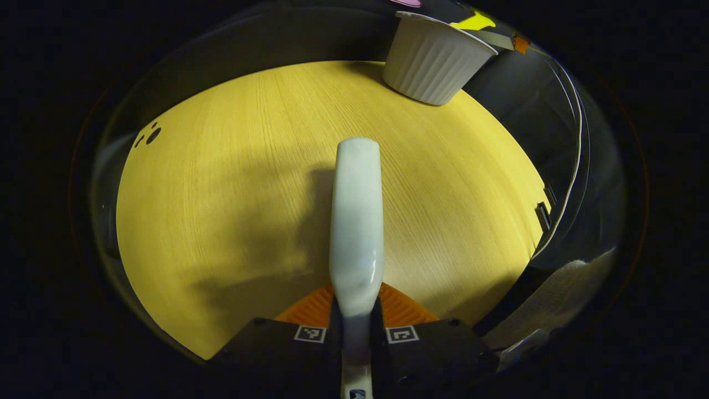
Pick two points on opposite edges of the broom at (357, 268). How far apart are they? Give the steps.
Real size ≈ 3.5 cm
Opposite edges: (329, 268), (384, 268)
Size in the image = 384 - 329 = 55 px
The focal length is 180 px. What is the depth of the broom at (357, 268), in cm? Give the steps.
Depth = focal length · real size / size in the image = 180 · 3.5 / 55 = 11.5 cm
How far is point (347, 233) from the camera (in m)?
0.111
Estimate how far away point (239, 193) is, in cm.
18.2
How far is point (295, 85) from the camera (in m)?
0.272
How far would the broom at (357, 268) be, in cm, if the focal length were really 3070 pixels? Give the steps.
Depth = focal length · real size / size in the image = 3070 · 3.5 / 55 = 195.4 cm
